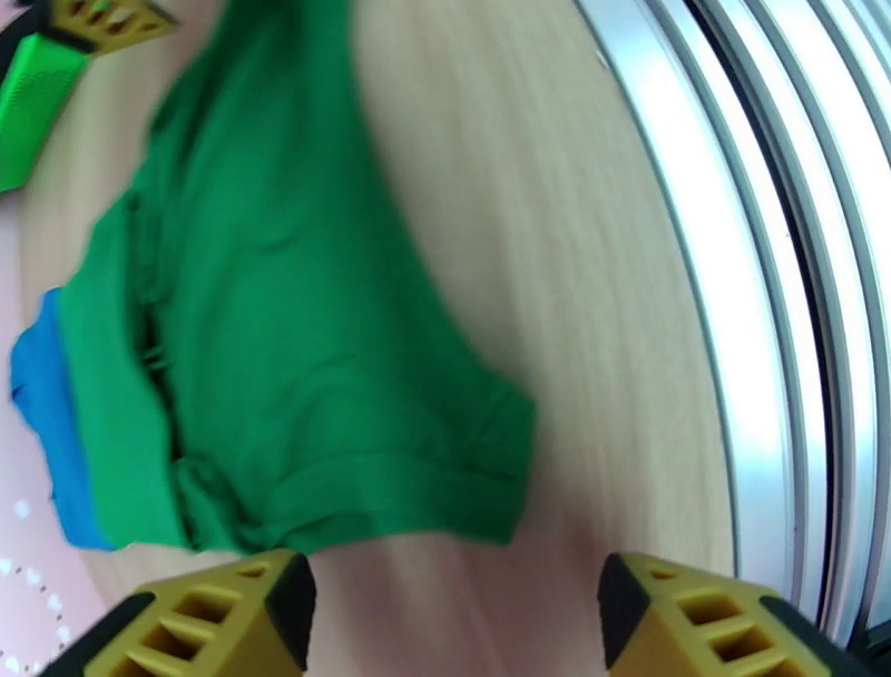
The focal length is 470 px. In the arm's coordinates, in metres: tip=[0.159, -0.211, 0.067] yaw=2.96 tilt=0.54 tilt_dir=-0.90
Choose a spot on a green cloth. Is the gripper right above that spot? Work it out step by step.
Green cloth: at (300, 312)
Spot straight below the gripper: (536, 476)
Error right in the picture ~ -0.092 m
Error up in the picture ~ 0.051 m
Picture right, in the arm's axes = (cos(yaw), sin(yaw)) = (cos(2.96), sin(2.96)) = (-0.984, 0.181)
Picture up, in the arm's axes = (-sin(yaw), cos(yaw)) = (-0.181, -0.984)
Move = error right * picture right + error up * picture up = -0.092 * (-0.984, 0.181) + 0.051 * (-0.181, -0.984) = (0.081, -0.067) m
New position = tip + move = (0.159, -0.211) + (0.081, -0.067) = (0.240, -0.278) m
Distance to move = sqrt(0.081**2 + (-0.067)**2) = 0.105 m
Lined up (within 0.02 m)? 0.105 >= 0.02, so no
